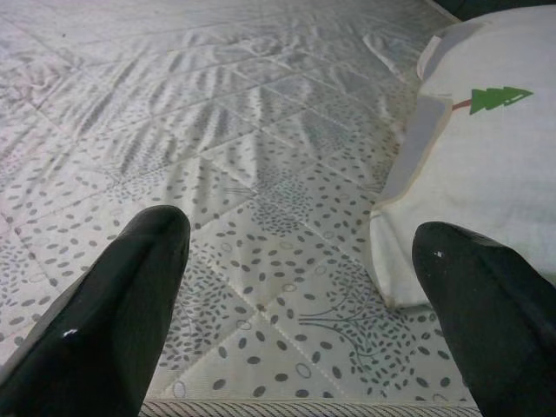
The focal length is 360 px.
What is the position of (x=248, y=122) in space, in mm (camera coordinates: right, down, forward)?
(-46, -113, 479)

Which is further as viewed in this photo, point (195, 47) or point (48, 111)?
point (195, 47)

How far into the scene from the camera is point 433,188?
269mm

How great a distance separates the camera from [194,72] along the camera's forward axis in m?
0.577

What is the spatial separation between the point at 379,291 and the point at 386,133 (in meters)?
0.278

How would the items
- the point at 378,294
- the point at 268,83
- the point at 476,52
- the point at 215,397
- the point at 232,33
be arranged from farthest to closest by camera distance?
the point at 232,33 → the point at 268,83 → the point at 476,52 → the point at 378,294 → the point at 215,397

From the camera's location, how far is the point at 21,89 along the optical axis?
0.480 metres

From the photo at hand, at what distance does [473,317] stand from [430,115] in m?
0.288

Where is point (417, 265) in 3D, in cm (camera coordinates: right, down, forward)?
(3.9, 1.7, 10.3)

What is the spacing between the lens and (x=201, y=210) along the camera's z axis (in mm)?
345

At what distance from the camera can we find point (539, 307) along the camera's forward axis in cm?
6.2

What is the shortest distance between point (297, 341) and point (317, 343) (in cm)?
1.5

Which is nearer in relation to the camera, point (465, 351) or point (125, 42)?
point (465, 351)

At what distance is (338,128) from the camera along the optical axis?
1.624 feet

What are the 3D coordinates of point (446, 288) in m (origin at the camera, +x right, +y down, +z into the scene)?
(0.040, 0.020, 0.086)

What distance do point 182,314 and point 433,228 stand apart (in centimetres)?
21.4

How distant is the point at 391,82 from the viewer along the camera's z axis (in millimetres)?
645

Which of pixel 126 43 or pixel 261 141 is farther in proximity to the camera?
pixel 126 43

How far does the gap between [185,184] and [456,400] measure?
300mm

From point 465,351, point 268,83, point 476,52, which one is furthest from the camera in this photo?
point 268,83

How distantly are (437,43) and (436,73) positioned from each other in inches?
9.39

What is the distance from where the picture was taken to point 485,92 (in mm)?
308

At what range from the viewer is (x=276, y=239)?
32.8 centimetres
